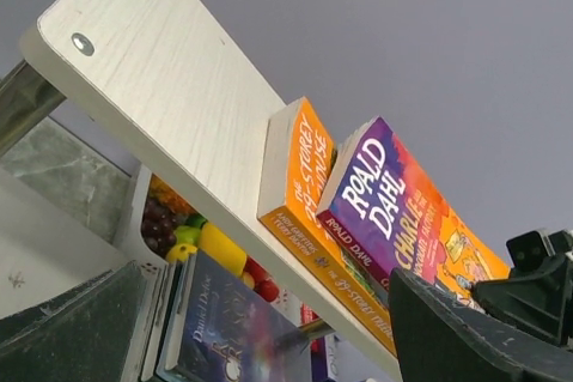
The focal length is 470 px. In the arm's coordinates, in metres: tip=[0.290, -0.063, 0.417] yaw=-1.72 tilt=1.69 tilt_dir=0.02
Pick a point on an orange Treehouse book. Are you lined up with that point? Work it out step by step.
Orange Treehouse book: at (300, 151)
Where the gripper would land, going straight down: (139, 341)
Gap right in the image: about 0.062 m
Gap up in the image: about 0.190 m
Image right, in the arm's axes = (cos(yaw), sin(yaw)) = (cos(-1.72), sin(-1.72)) = (-0.149, -0.989)
Image up, in the arm's axes = (-sin(yaw), cos(yaw)) = (0.989, -0.149)
Move = gap right * image right + gap up * image up = 0.062 * (-0.149, -0.989) + 0.190 * (0.989, -0.149) = (0.179, -0.090) m
Goal = tip + move = (0.290, -0.063) + (0.179, -0.090) = (0.469, -0.153) m
Distance to move = sqrt(0.179^2 + (-0.090)^2) = 0.200 m
Lined up (within 0.02 m)? 0.200 >= 0.02, so no
